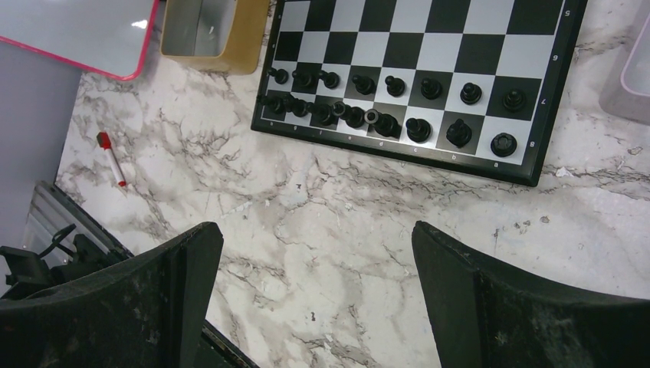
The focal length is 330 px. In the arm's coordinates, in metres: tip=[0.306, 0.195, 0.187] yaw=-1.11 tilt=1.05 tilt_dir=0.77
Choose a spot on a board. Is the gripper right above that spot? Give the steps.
Board: pixel (493, 44)
Where the gripper would land: (413, 222)
Offset right in the picture ≈ 0.074 m
Offset up in the picture ≈ 0.138 m
Picture right, in the arm's axes = (cos(yaw), sin(yaw)) = (cos(-1.11), sin(-1.11)) = (0.445, -0.896)
Picture up, in the arm's axes = (-sin(yaw), cos(yaw)) = (0.896, 0.445)
Move = offset right × picture right + offset up × picture up = 0.074 × (0.445, -0.896) + 0.138 × (0.896, 0.445) = (0.157, -0.005) m
Goal = tip + move = (0.306, 0.195) + (0.157, -0.005) = (0.463, 0.190) m
Length of the move = √(0.157² + (-0.005)²) = 0.157 m
Lined up (within 0.02 m)? 0.157 ≥ 0.02, so no
